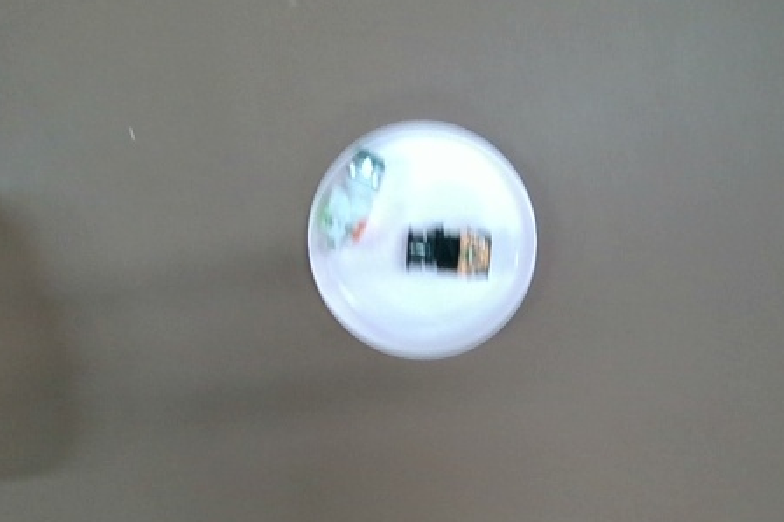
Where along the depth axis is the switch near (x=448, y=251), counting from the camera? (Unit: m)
Around 0.549m
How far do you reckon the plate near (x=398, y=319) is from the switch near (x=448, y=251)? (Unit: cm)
Around 7.3cm
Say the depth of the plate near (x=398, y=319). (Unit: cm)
Around 57.4cm
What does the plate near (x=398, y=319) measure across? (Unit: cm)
Around 18.4cm
